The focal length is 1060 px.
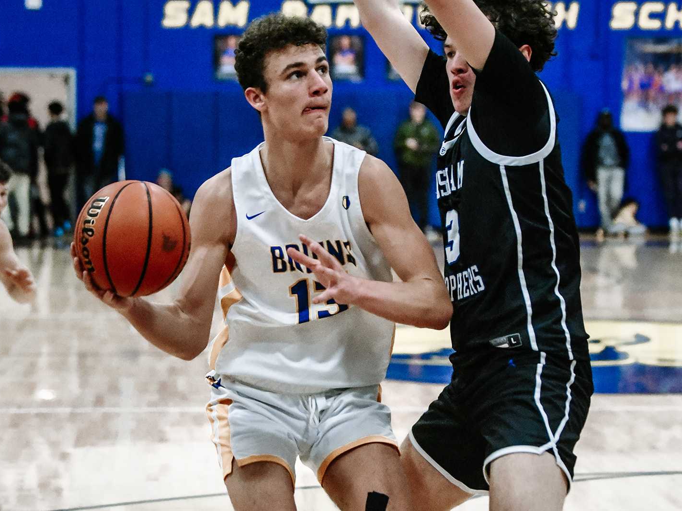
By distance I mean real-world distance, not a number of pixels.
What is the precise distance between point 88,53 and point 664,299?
1067 centimetres

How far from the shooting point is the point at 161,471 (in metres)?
4.98

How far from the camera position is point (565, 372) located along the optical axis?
293 centimetres

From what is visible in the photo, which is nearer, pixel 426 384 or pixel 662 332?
pixel 426 384

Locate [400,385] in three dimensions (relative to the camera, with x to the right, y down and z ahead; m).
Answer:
(0.38, 0.82, 6.66)

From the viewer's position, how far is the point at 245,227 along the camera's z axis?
128 inches

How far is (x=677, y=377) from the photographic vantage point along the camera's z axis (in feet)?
22.9

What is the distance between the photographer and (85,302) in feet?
33.9

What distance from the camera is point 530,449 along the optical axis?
108 inches

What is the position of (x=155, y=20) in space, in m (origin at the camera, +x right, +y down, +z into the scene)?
(-3.02, -3.83, 17.28)

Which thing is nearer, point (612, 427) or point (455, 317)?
point (455, 317)

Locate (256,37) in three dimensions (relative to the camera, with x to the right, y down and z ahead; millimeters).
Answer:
(-265, -687, 3329)

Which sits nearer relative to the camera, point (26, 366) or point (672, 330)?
point (26, 366)

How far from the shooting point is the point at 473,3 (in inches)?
113

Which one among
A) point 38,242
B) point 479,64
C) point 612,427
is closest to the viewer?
point 479,64

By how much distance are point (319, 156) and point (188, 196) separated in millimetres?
14213

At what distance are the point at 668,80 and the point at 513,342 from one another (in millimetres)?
15921

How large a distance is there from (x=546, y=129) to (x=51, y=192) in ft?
46.7

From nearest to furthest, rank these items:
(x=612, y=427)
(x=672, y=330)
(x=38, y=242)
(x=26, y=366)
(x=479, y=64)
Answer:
1. (x=479, y=64)
2. (x=612, y=427)
3. (x=26, y=366)
4. (x=672, y=330)
5. (x=38, y=242)

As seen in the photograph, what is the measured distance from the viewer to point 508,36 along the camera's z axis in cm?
309

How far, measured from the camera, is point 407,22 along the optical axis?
3692 mm

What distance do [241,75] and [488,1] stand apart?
0.83m

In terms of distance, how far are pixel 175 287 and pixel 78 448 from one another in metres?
6.05
